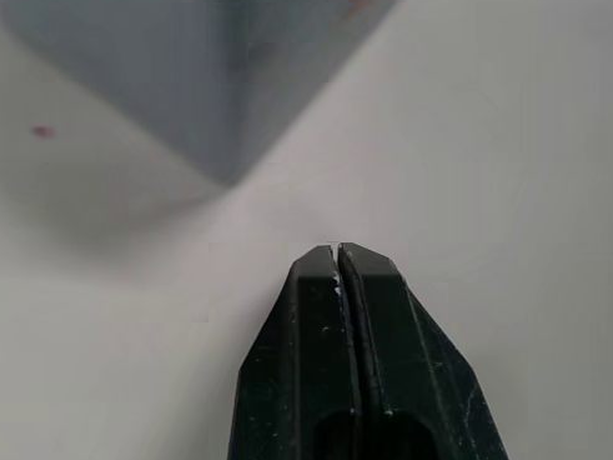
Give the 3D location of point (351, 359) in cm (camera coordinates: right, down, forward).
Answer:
(0.6, 1.7, 6.4)

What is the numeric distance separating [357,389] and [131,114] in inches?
3.11

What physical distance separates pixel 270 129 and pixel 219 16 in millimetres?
41

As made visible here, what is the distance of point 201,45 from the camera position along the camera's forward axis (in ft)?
0.226

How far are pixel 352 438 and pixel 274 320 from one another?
20 millimetres

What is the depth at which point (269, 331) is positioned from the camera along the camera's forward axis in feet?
0.230

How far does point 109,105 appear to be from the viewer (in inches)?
4.37

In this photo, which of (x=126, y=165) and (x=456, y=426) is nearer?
(x=456, y=426)

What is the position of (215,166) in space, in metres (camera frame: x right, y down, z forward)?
(-0.019, -0.013, 0.103)

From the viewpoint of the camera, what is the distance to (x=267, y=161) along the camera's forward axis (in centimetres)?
11.2

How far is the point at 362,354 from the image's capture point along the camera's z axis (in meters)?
0.065

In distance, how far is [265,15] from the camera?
6.8 centimetres

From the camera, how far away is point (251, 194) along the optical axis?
0.358 feet

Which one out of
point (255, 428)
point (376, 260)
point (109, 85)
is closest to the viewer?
point (255, 428)

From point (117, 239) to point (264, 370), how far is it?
54mm

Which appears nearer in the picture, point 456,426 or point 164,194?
point 456,426

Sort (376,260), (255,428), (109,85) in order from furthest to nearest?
(109,85)
(376,260)
(255,428)

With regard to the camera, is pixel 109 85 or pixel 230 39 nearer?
pixel 230 39

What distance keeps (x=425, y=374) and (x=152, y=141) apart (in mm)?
78

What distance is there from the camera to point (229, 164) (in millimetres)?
100

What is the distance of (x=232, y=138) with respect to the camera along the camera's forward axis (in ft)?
0.295

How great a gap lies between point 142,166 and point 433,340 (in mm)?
74

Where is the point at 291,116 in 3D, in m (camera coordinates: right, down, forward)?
(-0.003, -0.026, 0.110)
